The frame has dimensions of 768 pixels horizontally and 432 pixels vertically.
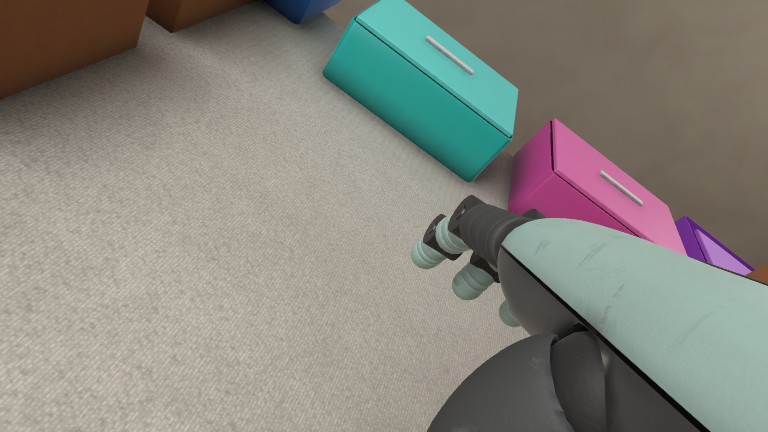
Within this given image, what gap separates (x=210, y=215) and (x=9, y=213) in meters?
0.144

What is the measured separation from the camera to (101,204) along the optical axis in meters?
0.383

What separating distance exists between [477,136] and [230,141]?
1.144ft

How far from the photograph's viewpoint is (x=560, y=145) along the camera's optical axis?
0.759 m

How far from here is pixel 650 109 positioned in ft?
7.816

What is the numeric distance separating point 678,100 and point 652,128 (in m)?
0.170

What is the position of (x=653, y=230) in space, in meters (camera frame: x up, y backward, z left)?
(-0.022, -0.742, -0.416)

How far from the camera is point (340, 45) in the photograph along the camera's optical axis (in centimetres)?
67.1

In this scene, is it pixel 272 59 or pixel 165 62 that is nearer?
pixel 165 62

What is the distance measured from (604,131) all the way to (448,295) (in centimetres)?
229.5

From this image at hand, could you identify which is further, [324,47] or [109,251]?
[324,47]

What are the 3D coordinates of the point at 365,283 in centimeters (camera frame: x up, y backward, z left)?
(-6.8, -48.5, 1.9)

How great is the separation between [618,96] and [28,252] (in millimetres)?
2572

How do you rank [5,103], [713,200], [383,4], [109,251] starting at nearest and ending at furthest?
[109,251]
[5,103]
[383,4]
[713,200]

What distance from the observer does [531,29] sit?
2.329 metres

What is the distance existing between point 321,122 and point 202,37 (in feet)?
0.591

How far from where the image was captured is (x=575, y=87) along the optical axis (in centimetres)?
242.0

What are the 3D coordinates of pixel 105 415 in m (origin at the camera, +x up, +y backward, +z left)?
(-0.122, -0.295, 0.171)

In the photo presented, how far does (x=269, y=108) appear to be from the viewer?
1.919ft

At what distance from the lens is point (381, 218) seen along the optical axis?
0.567 metres

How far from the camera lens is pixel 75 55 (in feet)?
1.446

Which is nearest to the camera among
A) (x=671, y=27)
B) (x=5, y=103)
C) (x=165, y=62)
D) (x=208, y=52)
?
(x=5, y=103)
